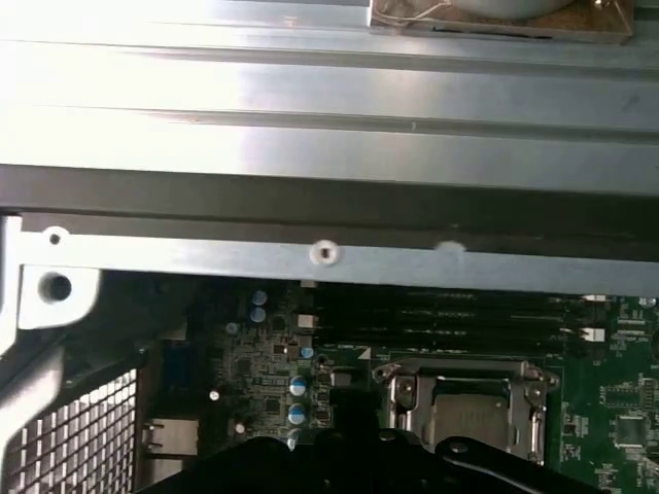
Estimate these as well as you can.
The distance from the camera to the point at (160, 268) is 3 inches.
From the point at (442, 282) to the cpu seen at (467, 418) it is 7 inches.
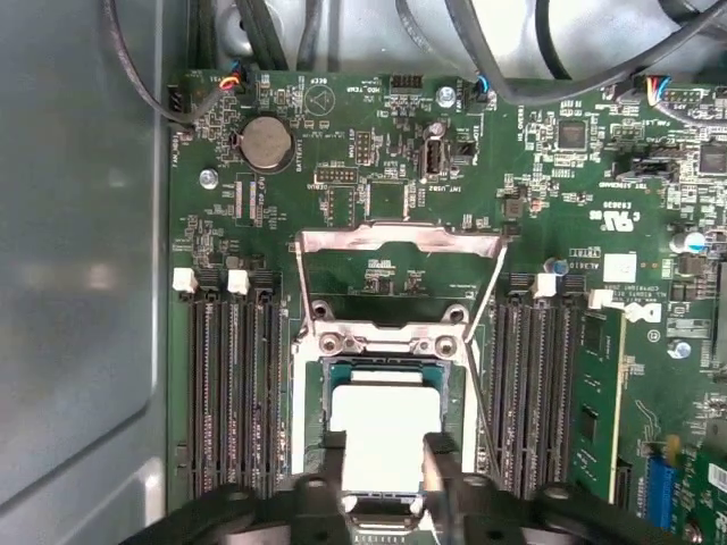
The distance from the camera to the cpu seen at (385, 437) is 7 inches.
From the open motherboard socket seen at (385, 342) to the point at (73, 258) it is 4 inches.
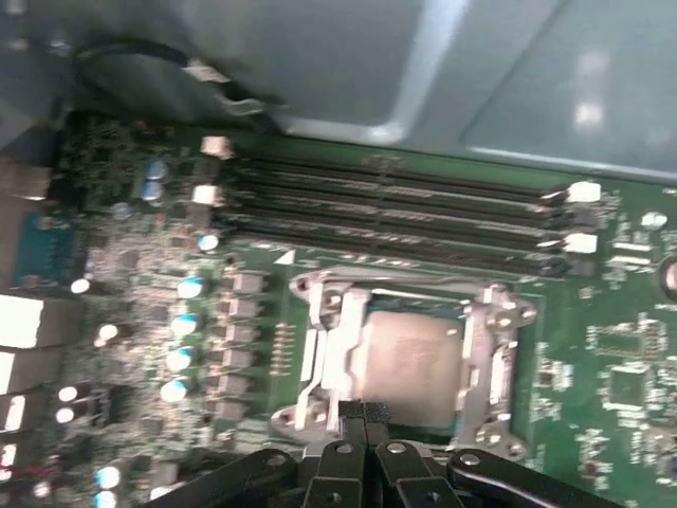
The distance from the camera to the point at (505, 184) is 7 inches.
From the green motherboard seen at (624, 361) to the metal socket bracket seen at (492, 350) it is 2 inches.
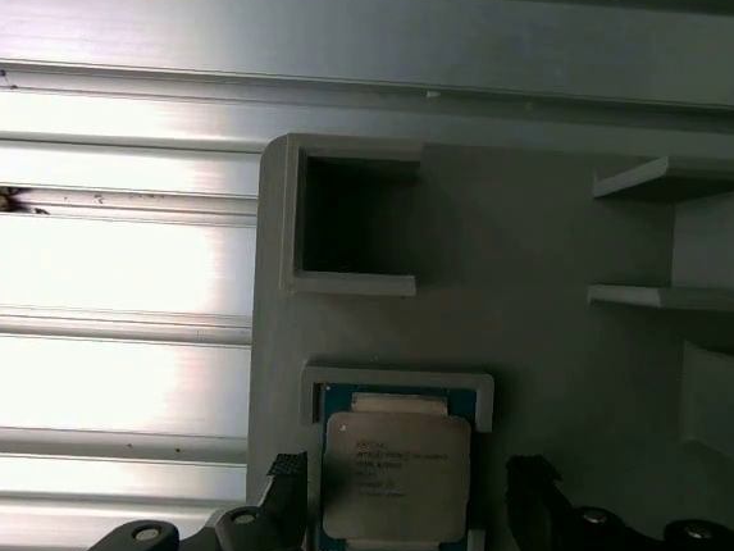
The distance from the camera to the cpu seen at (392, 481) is 6 inches.
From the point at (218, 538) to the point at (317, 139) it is 4 inches.
